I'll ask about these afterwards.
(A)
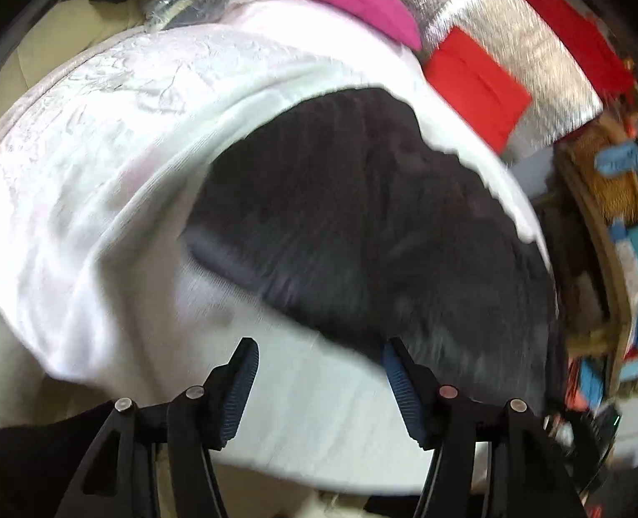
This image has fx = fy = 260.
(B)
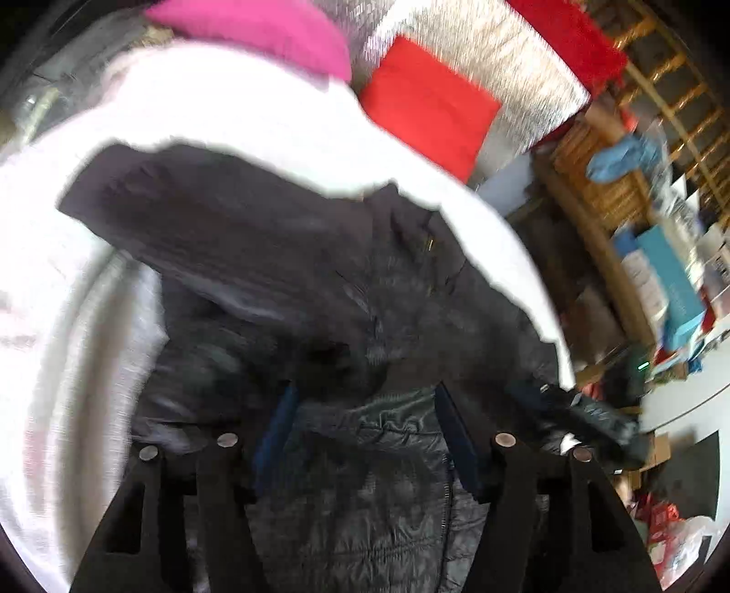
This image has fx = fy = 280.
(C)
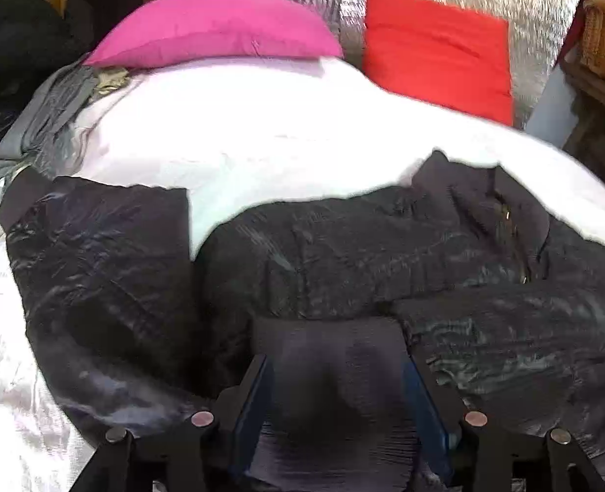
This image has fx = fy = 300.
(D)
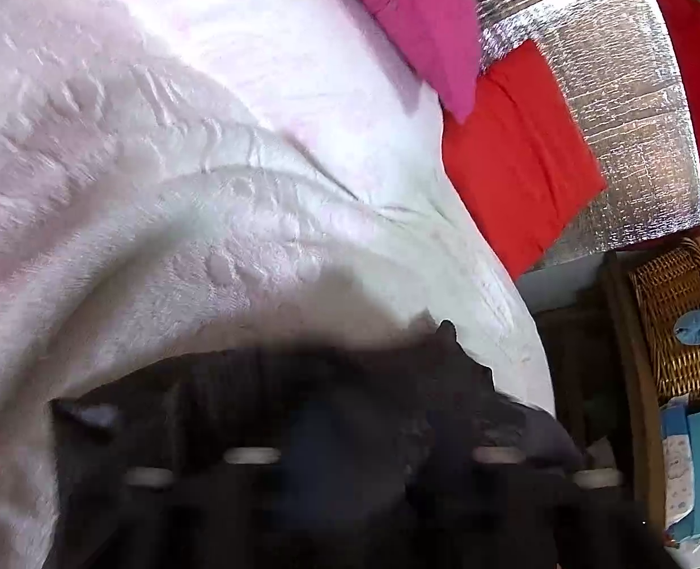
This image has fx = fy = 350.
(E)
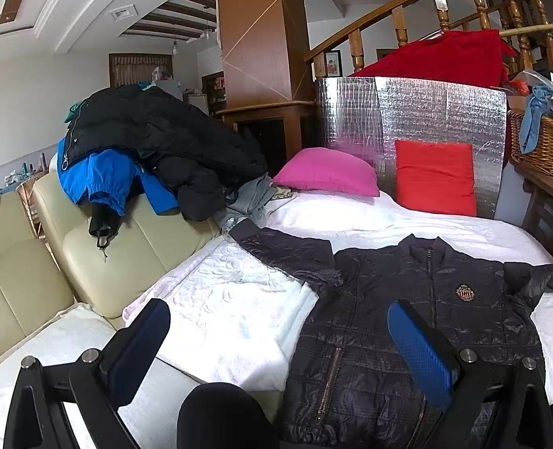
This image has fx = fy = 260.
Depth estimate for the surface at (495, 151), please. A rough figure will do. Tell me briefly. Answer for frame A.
That's 650 mm.
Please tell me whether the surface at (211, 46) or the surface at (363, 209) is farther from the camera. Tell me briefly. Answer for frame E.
The surface at (211, 46).
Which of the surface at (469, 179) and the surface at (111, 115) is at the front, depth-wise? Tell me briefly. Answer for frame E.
Pretty sure it's the surface at (111, 115).
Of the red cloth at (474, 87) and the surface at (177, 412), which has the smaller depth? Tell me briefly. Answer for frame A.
The closer one is the surface at (177, 412).
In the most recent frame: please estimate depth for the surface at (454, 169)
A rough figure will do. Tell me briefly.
Approximately 929 mm.
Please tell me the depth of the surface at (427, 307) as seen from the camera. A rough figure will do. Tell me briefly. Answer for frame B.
Maybe 276 mm.
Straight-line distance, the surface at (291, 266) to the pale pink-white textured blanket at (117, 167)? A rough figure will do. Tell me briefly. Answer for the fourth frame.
About 119 mm, straight-line.
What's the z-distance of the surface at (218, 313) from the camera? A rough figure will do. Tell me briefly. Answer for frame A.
138 mm from the camera.
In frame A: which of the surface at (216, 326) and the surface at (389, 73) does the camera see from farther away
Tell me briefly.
I think the surface at (389, 73).
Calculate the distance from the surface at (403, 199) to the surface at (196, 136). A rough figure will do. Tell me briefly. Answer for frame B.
About 283 mm apart.
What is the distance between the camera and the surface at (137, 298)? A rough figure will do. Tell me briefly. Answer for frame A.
It's 123 mm away.
